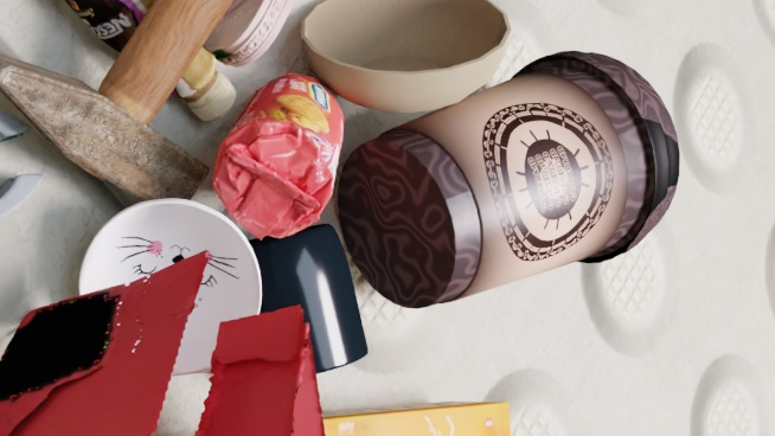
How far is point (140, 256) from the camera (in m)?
0.673
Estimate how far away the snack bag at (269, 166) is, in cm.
72.9
